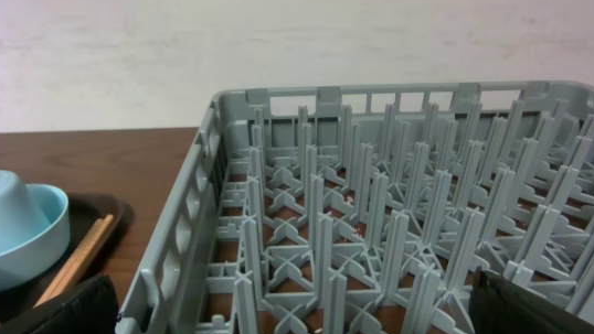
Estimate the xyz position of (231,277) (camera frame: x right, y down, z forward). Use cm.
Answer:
(-5.7, 9.6, 30.8)

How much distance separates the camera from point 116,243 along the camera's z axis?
359 mm

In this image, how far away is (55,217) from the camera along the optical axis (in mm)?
346

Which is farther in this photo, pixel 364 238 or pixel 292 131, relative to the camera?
pixel 292 131

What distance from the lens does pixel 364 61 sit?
559 mm

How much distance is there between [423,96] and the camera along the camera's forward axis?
0.487 metres

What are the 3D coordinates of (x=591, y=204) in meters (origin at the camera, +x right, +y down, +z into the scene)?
(0.325, 0.042, 0.402)

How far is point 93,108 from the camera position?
584mm

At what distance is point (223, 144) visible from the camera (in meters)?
0.447

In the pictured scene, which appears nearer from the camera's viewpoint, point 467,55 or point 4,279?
point 4,279

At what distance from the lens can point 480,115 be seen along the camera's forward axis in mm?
470

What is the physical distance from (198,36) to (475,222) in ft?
1.492

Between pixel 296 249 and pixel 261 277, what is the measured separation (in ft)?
0.183

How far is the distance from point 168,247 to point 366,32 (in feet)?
1.447

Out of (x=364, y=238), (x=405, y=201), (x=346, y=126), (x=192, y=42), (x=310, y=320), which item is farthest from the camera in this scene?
(x=192, y=42)

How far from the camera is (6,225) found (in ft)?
0.934

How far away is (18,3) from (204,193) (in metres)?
0.445

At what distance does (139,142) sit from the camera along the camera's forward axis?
56.1cm

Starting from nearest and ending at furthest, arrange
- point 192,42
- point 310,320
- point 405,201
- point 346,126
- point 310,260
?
point 310,320 → point 310,260 → point 405,201 → point 346,126 → point 192,42

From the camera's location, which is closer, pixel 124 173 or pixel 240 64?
pixel 124 173

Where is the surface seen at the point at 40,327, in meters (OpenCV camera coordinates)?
(-0.051, 0.032, 0.068)

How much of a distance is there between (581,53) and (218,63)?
55.9 centimetres

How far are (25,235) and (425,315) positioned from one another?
0.328 m
